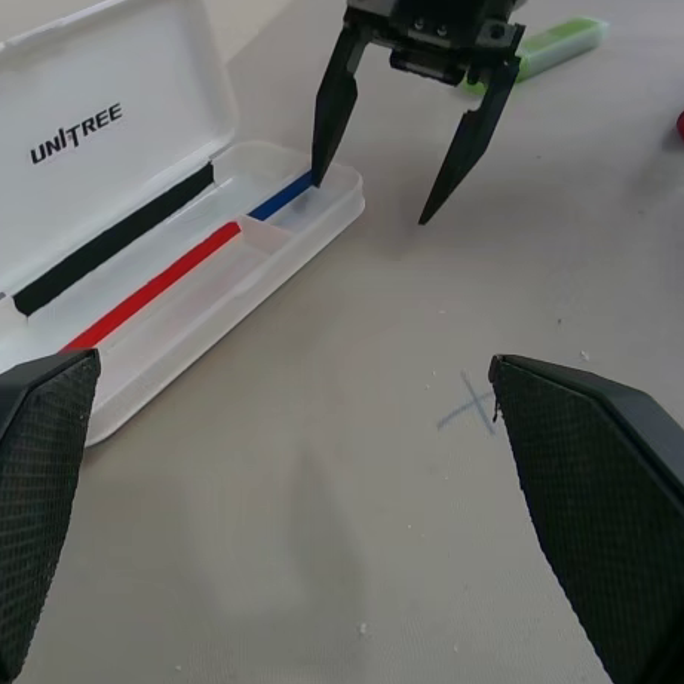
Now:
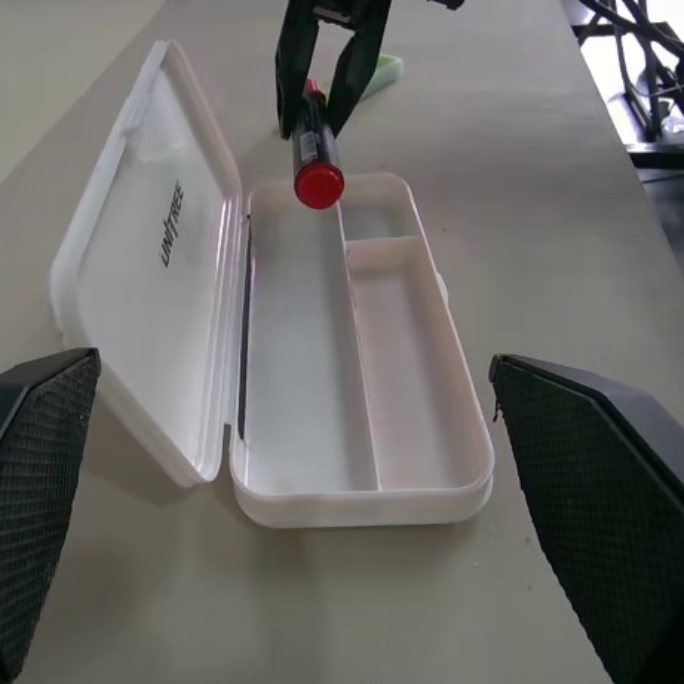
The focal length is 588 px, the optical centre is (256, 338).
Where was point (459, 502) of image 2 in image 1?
hidden
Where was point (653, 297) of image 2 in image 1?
out of view
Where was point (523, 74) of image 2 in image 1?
out of view
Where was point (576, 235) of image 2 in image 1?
out of view
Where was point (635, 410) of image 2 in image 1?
on the gripper
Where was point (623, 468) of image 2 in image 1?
on the gripper
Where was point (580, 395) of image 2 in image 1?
on the gripper
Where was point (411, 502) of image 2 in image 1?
hidden
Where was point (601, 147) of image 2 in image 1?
out of view
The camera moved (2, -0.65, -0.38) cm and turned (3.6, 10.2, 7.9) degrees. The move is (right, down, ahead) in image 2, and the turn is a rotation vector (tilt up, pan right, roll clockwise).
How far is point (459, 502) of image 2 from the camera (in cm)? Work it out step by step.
Same point in image 1: hidden, so can't triangulate
Depth: about 16.8 cm
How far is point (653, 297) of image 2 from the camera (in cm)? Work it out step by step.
Same point in image 1: out of view, so can't triangulate
Depth: about 23.7 cm
